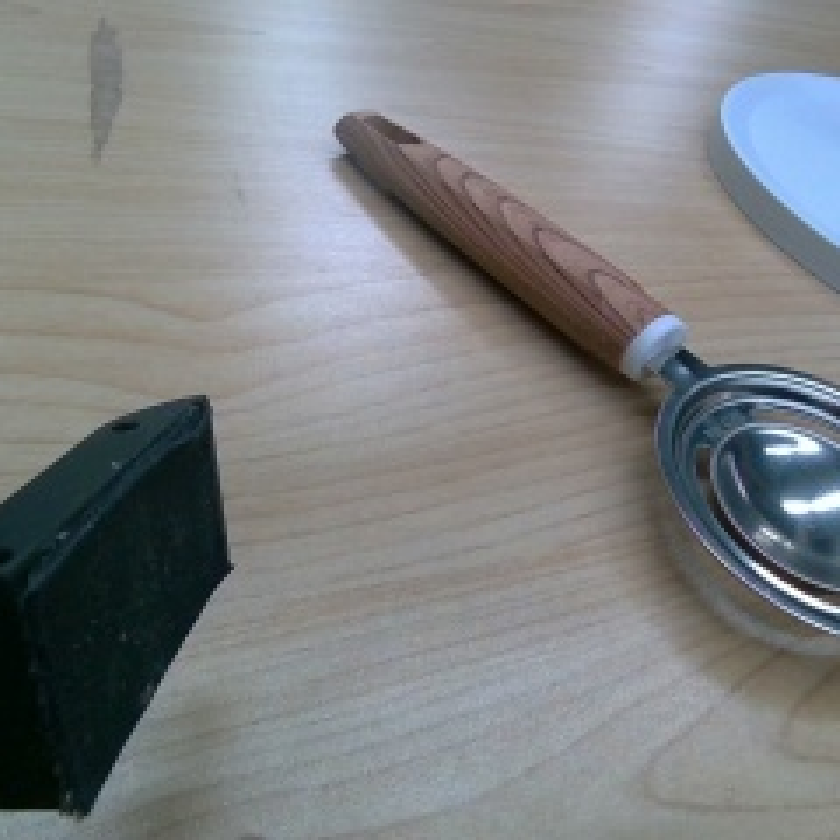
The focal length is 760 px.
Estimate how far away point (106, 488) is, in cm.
7.0
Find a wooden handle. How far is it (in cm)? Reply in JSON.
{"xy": [586, 295], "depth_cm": 17.8}
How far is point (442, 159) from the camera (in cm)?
20.7
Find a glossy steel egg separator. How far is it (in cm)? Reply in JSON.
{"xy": [792, 463], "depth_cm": 15.9}
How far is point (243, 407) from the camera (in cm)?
15.2
